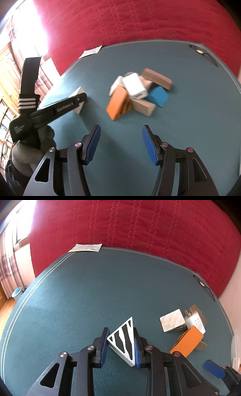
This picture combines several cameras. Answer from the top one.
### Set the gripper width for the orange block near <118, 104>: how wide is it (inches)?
1.6 inches

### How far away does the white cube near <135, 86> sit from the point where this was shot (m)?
0.156 metres

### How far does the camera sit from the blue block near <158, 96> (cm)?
15.4 centimetres

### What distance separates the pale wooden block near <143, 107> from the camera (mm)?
143 millimetres

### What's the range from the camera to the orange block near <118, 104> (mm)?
154 millimetres

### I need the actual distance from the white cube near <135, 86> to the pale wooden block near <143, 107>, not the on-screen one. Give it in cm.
3.8 centimetres

